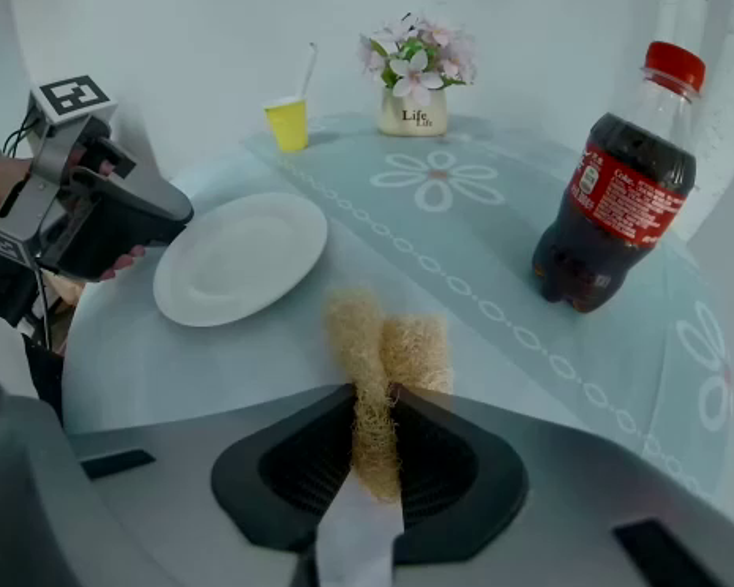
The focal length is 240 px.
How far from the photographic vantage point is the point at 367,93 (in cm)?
58.1

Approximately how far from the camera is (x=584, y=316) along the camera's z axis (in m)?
0.13

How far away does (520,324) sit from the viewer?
5.29 inches

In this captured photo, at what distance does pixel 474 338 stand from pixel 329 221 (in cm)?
15.2

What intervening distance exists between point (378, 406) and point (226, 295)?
126 mm

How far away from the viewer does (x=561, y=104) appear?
429 mm

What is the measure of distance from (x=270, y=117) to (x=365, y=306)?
13.49 inches

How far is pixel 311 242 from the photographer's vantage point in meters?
0.18

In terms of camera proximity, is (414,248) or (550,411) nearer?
(550,411)

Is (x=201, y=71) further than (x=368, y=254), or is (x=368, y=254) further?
(x=201, y=71)

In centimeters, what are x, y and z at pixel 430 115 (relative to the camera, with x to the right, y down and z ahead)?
(10.0, -27.9, 31.0)

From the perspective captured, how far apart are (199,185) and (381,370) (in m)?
0.37

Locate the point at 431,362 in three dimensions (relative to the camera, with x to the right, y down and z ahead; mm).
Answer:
(32, 34, 115)

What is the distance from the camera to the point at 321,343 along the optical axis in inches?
5.39

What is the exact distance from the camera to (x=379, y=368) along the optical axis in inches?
4.11

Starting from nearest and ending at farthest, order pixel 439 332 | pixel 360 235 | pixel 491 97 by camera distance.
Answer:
pixel 439 332 → pixel 360 235 → pixel 491 97

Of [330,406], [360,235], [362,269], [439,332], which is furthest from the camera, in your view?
[360,235]

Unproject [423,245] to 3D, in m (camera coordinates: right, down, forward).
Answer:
(0.044, -0.037, 0.180)

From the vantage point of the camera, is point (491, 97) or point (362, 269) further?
point (491, 97)

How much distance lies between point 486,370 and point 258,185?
11.94 inches

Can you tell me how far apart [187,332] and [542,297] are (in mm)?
246

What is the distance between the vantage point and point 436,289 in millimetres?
154

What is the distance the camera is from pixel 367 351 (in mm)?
106
